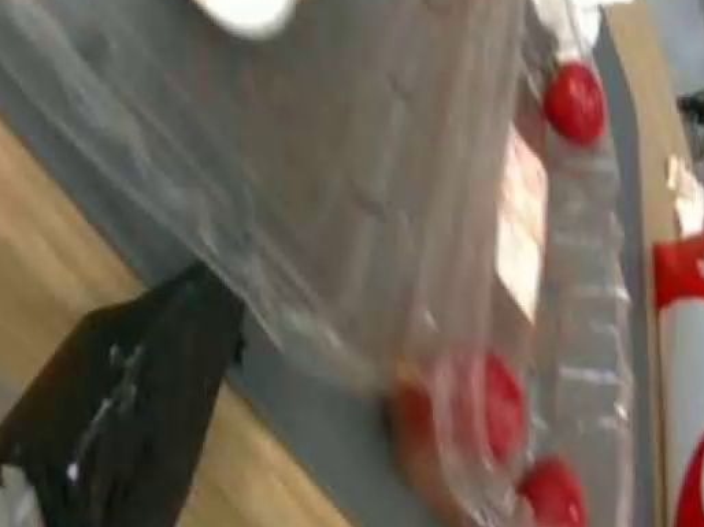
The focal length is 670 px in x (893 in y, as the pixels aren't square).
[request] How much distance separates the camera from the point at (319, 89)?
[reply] 15.4 centimeters.
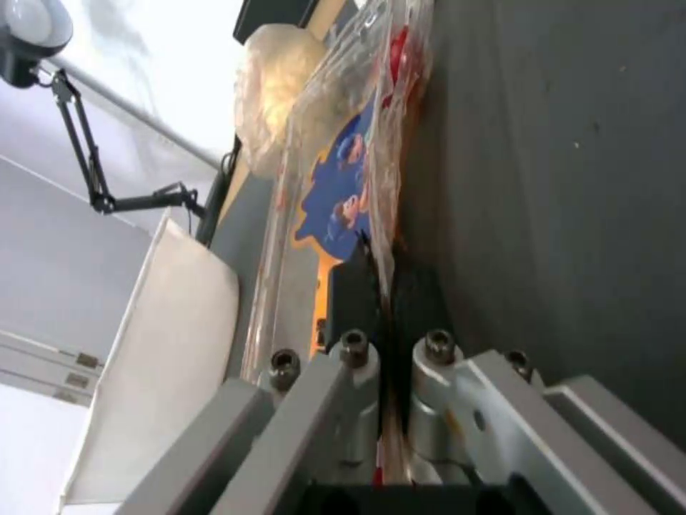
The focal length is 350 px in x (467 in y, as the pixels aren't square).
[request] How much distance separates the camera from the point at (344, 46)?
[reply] 21.2 centimeters.
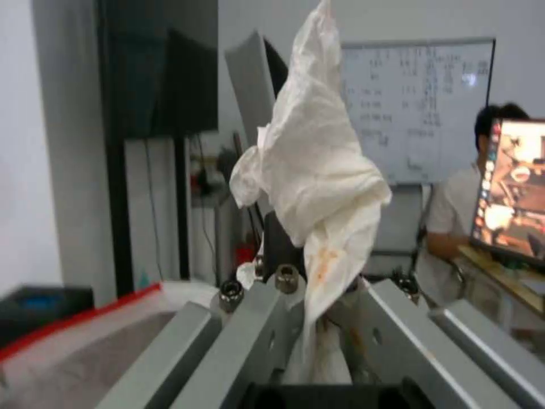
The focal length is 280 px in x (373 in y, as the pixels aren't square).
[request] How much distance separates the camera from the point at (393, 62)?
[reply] 254.5 centimeters.
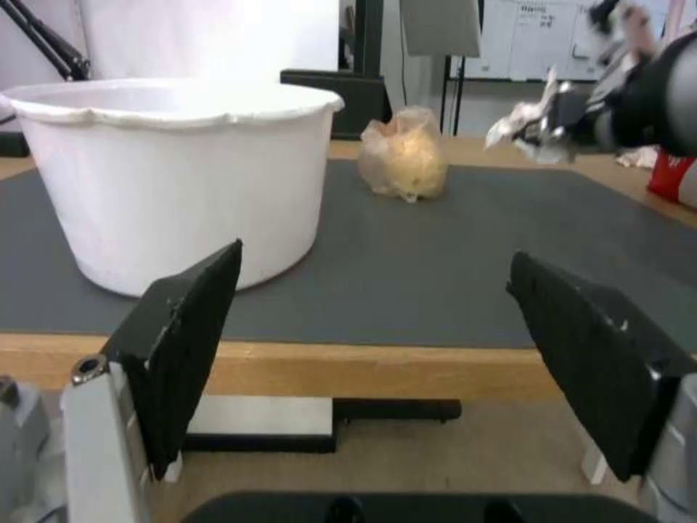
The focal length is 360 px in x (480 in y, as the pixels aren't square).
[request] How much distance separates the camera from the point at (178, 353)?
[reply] 8.8 centimeters.
